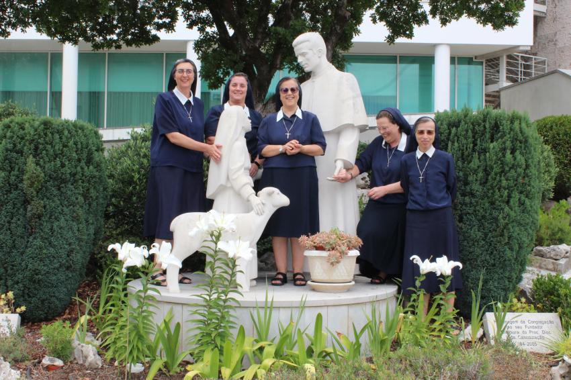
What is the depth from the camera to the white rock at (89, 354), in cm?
417.6
